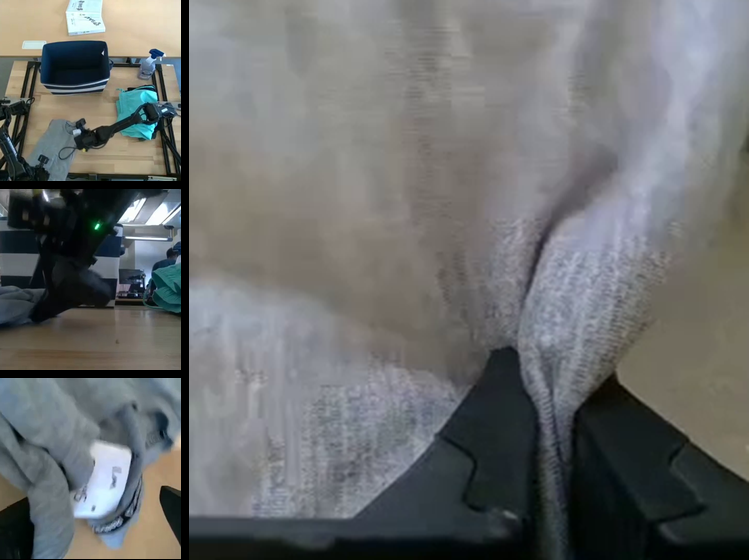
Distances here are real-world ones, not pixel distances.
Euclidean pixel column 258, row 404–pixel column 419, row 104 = 66 mm.
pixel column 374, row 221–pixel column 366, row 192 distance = 6 mm.
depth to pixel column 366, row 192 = 131 mm.
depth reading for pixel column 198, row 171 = 130 mm.
